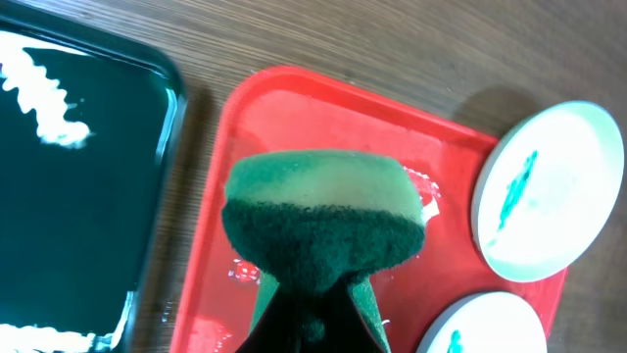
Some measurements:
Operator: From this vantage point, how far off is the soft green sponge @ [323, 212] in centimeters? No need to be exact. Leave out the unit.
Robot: 7
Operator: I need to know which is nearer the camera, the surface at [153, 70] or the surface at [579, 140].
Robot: surface at [153, 70]
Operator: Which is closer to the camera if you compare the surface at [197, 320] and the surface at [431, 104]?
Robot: surface at [197, 320]
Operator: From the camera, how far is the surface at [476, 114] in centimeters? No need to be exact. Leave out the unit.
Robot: 31
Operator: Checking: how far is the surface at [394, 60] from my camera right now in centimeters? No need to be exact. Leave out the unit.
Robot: 27
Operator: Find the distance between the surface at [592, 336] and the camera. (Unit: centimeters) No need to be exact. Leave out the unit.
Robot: 43
